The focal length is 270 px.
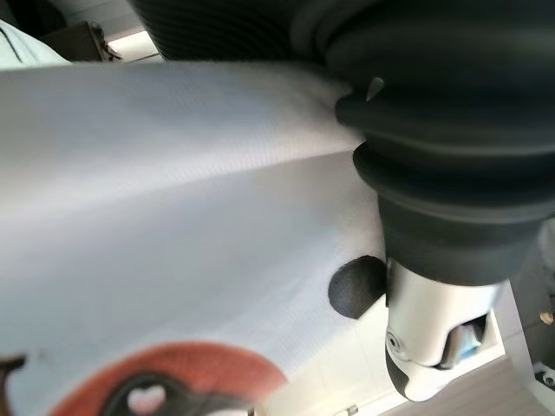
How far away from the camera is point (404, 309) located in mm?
70

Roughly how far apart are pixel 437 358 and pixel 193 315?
0.064 m

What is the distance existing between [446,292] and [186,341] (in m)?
0.064

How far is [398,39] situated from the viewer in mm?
46

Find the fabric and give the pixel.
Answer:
[157, 217]

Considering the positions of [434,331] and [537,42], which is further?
[434,331]

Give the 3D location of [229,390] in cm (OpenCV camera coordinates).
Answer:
(-1.4, 4.4, 7.1)

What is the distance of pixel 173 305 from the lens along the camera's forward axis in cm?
6.8

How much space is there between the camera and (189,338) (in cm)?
6.9

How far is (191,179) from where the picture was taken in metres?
0.062

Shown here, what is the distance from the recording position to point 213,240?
69 millimetres

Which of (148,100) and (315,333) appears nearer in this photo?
(148,100)

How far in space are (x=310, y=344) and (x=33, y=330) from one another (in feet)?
0.203

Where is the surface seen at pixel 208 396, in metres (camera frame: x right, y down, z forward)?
(-0.020, 0.045, 0.070)

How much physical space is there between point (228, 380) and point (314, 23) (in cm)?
8.3

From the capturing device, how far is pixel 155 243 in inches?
2.56

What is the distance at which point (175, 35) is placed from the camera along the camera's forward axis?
6.0cm
